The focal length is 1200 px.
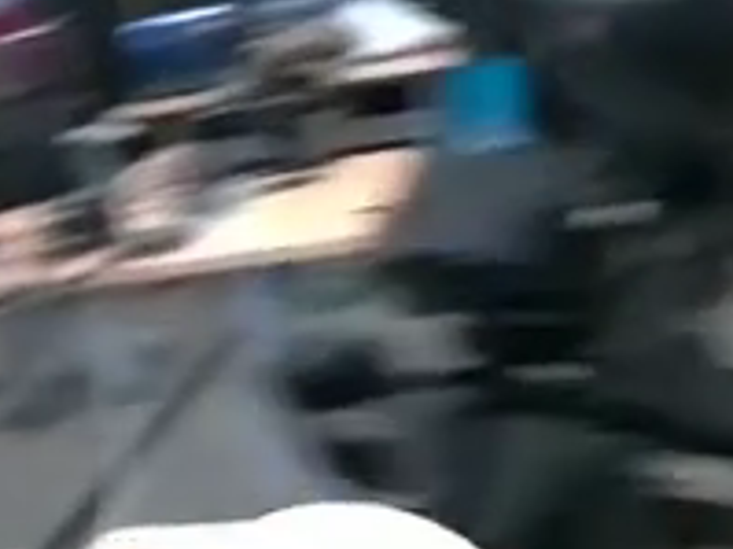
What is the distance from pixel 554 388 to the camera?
1.109 feet

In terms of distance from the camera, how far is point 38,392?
3966mm

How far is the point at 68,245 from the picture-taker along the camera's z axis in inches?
86.94

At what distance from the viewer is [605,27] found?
33.8 cm

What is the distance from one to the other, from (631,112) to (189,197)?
2.113 meters

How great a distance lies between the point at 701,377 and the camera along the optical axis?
338 mm

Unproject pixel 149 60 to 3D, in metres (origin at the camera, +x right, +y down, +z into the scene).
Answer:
(-0.842, -0.809, 4.612)

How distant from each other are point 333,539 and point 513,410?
0.259 meters

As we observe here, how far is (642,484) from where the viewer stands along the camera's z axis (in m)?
0.316

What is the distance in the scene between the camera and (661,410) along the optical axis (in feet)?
1.058

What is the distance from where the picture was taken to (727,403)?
0.306 meters

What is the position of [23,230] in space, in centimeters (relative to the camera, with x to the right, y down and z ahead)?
(-67.9, -8.8, 231.7)

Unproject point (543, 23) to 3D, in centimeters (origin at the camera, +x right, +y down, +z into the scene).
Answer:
(4.6, -6.7, 34.4)

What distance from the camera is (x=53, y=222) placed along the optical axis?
2324 millimetres
